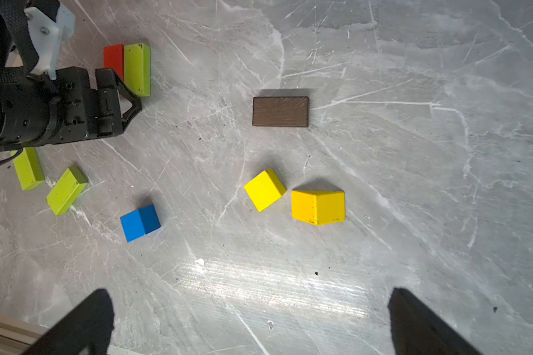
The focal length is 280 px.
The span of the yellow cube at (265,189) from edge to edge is 35 millimeters.
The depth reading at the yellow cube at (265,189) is 286 millimeters.
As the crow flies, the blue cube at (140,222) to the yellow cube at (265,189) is 158 millimeters.
